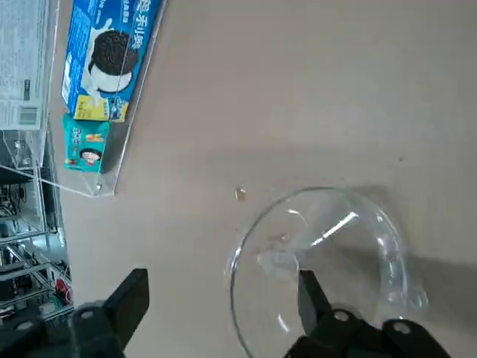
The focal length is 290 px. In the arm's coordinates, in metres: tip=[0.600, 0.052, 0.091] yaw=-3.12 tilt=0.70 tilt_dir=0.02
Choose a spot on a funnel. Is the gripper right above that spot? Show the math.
Funnel: pixel (320, 268)
Spot straight below the gripper: (308, 236)
Offset right in the picture ~ 0.010 m
Offset up in the picture ~ -0.024 m
Picture right, in the arm's axes = (cos(yaw), sin(yaw)) = (cos(-3.12), sin(-3.12)) = (-1.000, -0.022)
Picture up, in the arm's axes = (-sin(yaw), cos(yaw)) = (0.022, -1.000)
Move = offset right * picture right + offset up * picture up = 0.010 * (-1.000, -0.022) + (-0.024) * (0.022, -1.000) = (-0.011, 0.024) m
New position = tip + move = (0.600, 0.052) + (-0.011, 0.024) = (0.589, 0.076) m
Length of the move = sqrt((-0.011)**2 + 0.024**2) = 0.026 m
Lined up (within 0.02 m)? 0.026 >= 0.02, so no
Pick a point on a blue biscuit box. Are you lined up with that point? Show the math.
Blue biscuit box: pixel (112, 60)
Spot straight below the gripper: (308, 236)
Offset right in the picture ~ -0.222 m
Offset up in the picture ~ 0.165 m
Picture right, in the arm's axes = (cos(yaw), sin(yaw)) = (cos(-3.12), sin(-3.12)) = (-1.000, -0.022)
Picture up, in the arm's axes = (-sin(yaw), cos(yaw)) = (0.022, -1.000)
Move = offset right * picture right + offset up * picture up = -0.222 * (-1.000, -0.022) + 0.165 * (0.022, -1.000) = (0.226, -0.160) m
New position = tip + move = (0.600, 0.052) + (0.226, -0.160) = (0.826, -0.108) m
Length of the move = sqrt(0.226**2 + (-0.160)**2) = 0.277 m
Lined up (within 0.02 m)? 0.277 >= 0.02, so no
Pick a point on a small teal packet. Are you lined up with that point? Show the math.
Small teal packet: pixel (86, 144)
Spot straight below the gripper: (308, 236)
Offset right in the picture ~ -0.296 m
Offset up in the picture ~ 0.072 m
Picture right, in the arm's axes = (cos(yaw), sin(yaw)) = (cos(-3.12), sin(-3.12)) = (-1.000, -0.022)
Picture up, in the arm's axes = (-sin(yaw), cos(yaw)) = (0.022, -1.000)
Move = offset right * picture right + offset up * picture up = -0.296 * (-1.000, -0.022) + 0.072 * (0.022, -1.000) = (0.298, -0.065) m
New position = tip + move = (0.600, 0.052) + (0.298, -0.065) = (0.898, -0.013) m
Length of the move = sqrt(0.298**2 + (-0.065)**2) = 0.305 m
Lined up (within 0.02 m)? 0.305 >= 0.02, so no
